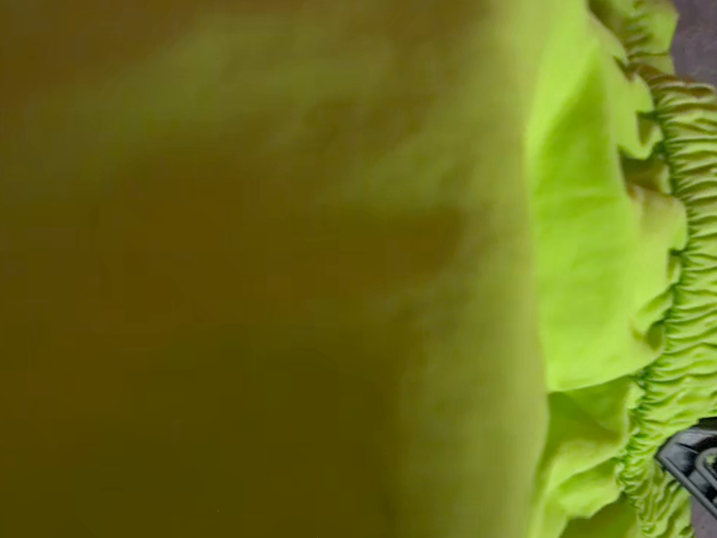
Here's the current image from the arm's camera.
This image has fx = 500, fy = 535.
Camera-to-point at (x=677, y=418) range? From the viewpoint of this photo, the point at (x=677, y=418) is 161 mm away.
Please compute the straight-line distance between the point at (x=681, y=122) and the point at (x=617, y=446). As the crow flies, the point at (x=681, y=122) to the point at (x=617, y=446) is 87 mm.
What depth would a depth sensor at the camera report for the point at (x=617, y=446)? From the viewpoint of this photo, the point at (x=617, y=446) is 146 mm away.
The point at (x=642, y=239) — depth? The depth at the point at (x=642, y=239) is 132 mm.
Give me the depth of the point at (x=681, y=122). The distance between the camera and the point at (x=681, y=122) comes out to 150 mm.
